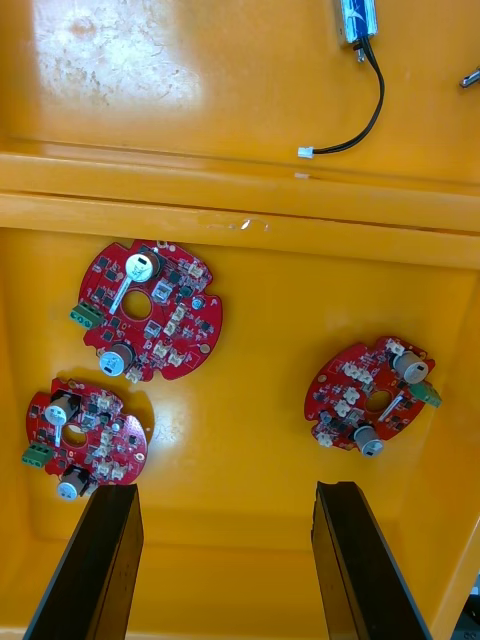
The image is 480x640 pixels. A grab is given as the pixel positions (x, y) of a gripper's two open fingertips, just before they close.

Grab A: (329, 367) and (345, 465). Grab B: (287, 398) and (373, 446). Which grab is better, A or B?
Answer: B

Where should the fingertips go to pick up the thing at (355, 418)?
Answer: [[298, 361], [404, 413]]

